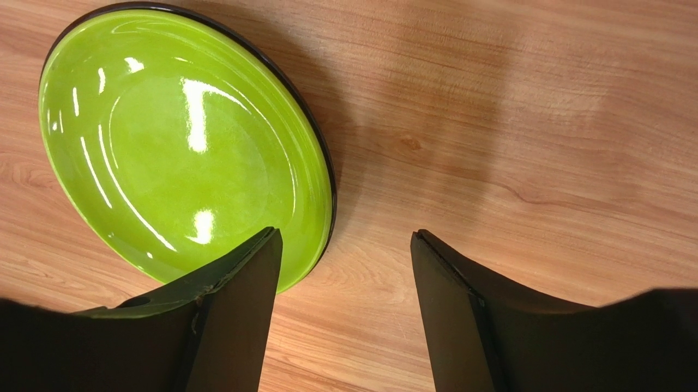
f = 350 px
For my lab report, what is the width of the green plate near (164, 155) (m)? Answer: 0.151 metres
How far does the camera sit from the green plate near (164, 155) (m)? Answer: 0.183 metres
